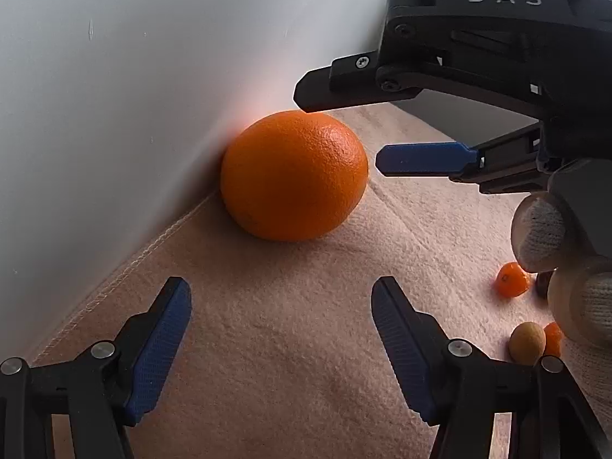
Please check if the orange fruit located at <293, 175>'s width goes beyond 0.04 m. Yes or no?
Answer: yes
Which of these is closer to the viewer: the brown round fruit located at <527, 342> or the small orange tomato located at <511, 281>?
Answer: the brown round fruit
